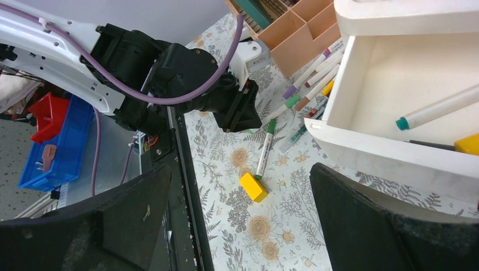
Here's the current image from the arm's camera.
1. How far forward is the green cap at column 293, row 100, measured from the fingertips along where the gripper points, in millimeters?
Approximately 289 mm.
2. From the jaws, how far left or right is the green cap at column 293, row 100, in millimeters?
103 mm right.
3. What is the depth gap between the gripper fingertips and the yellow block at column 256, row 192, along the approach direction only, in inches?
Approximately 4.7 in.
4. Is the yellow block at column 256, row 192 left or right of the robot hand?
Right.
